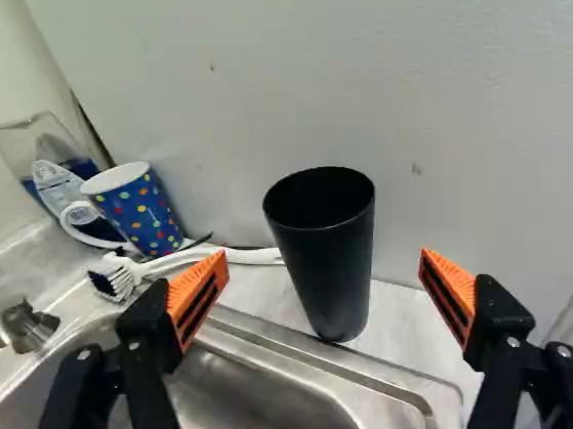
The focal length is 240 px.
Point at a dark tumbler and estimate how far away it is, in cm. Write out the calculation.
Pixel: (319, 209)
Endpoints: (313, 329), (320, 167)
Apparent size = √((320 - 313)² + (329 - 167)²) = 162 px
Actual size ≈ 16.6 cm
Distance = focal length · actual size / apparent size = 240 · 16.6 / 162 = 24.6 cm
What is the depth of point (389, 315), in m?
0.27
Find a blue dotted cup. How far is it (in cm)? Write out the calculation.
Pixel: (125, 194)
Endpoints: (97, 175), (131, 249)
Apparent size = √((131 - 97)² + (249 - 175)²) = 81 px
Actual size ≈ 12.0 cm
Distance = focal length · actual size / apparent size = 240 · 12.0 / 81 = 35.6 cm
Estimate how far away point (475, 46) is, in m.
0.16
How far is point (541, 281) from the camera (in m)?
0.23
